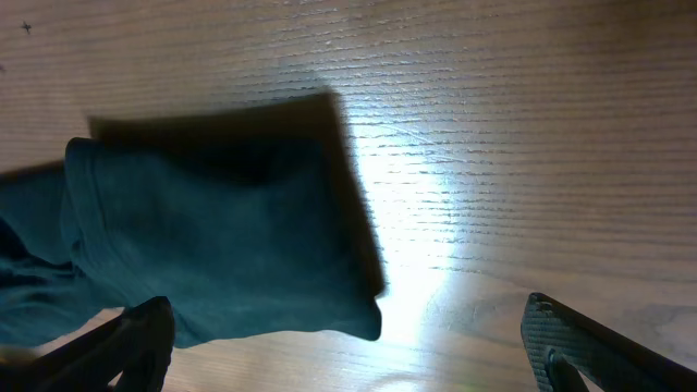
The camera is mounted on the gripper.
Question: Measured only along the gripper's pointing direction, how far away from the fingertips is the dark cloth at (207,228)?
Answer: 7.0 cm.

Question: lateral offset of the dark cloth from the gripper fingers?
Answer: 6.4 cm to the left.

